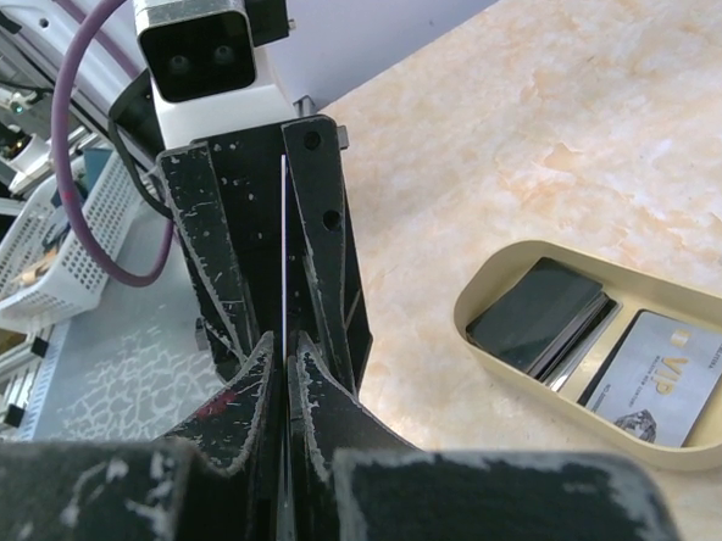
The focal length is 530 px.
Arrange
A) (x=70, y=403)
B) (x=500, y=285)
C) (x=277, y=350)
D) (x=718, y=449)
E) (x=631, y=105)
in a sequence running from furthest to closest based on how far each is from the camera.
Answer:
(x=70, y=403), (x=631, y=105), (x=500, y=285), (x=718, y=449), (x=277, y=350)

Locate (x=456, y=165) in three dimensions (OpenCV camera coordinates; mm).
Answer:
(99, -111, 571)

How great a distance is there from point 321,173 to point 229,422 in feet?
0.444

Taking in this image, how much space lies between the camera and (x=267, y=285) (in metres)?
0.225

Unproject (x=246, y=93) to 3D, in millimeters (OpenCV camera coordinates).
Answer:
(-48, -74, 216)

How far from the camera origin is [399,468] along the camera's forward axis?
0.109 ft

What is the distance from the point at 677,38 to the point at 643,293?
0.293 m

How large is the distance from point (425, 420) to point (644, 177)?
0.265 meters

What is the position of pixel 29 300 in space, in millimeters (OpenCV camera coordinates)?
(-479, 44, 712)

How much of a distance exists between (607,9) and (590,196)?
0.874ft

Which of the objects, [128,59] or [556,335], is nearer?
[128,59]

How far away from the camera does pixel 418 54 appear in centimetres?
74.3

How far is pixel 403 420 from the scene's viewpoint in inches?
16.86

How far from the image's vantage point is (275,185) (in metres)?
0.215

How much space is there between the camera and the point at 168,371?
60.3 centimetres

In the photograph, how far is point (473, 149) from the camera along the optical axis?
1.880 ft

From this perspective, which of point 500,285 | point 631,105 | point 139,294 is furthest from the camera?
point 139,294

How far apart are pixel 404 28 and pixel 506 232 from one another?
43.4cm

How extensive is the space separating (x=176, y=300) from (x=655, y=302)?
0.540m

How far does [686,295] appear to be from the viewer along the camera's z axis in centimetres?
35.0

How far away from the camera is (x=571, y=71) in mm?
569

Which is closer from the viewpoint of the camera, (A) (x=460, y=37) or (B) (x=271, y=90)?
(B) (x=271, y=90)

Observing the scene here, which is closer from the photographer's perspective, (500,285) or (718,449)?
(718,449)
